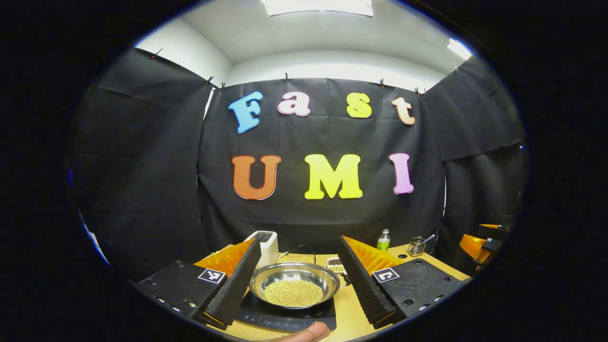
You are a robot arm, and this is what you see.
Order the pot located at <294, 284> and the point at <220, 147> by distance to the camera: which is closest? The pot located at <294, 284>.
How far from the pot located at <294, 284> is the point at <371, 166>? 0.807 m.
Report the depth value at the point at <371, 166>. 0.859 m.
Estimate how far from the lens the point at <424, 166> is. 0.777 m.
